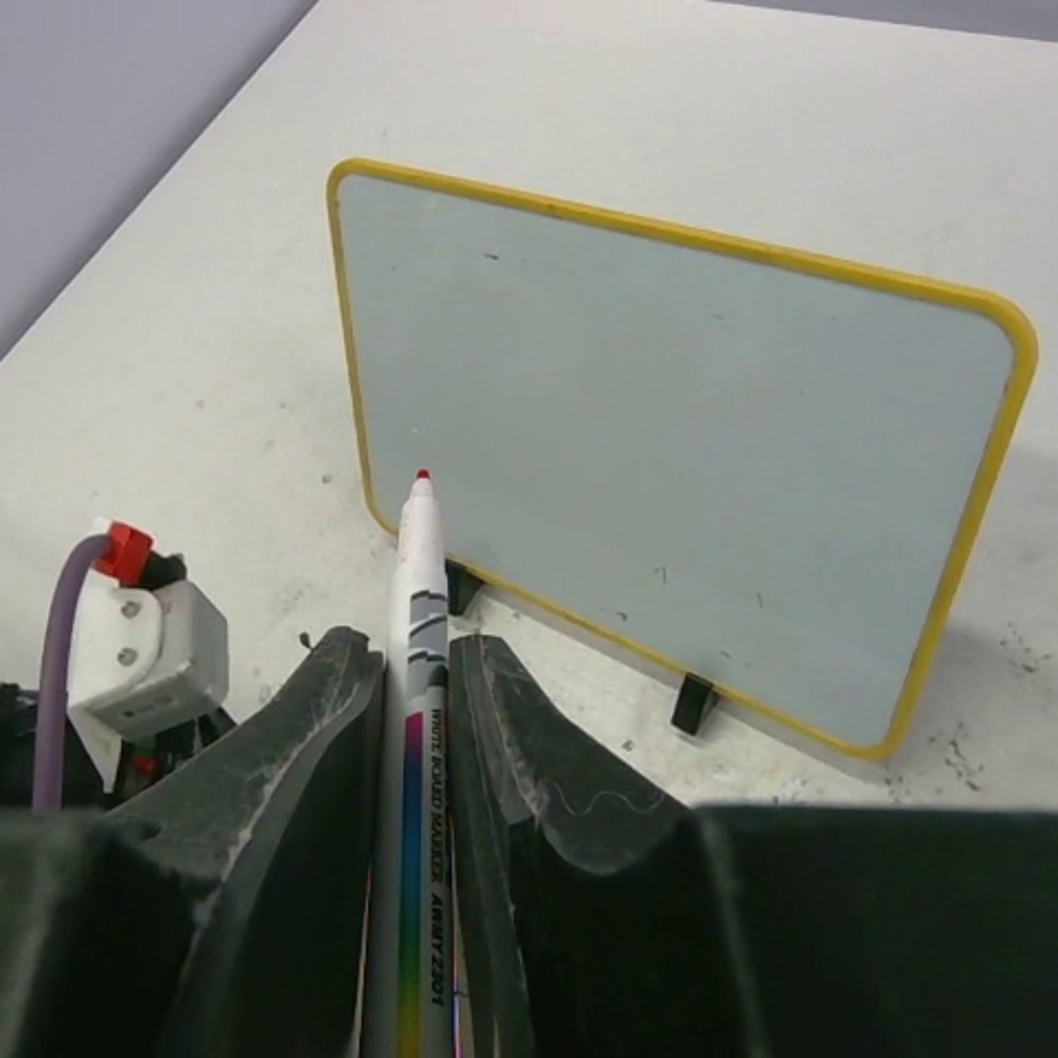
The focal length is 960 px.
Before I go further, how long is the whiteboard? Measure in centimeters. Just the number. 29.1
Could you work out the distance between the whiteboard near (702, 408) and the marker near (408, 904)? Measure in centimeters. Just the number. 29.2
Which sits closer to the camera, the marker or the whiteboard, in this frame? marker
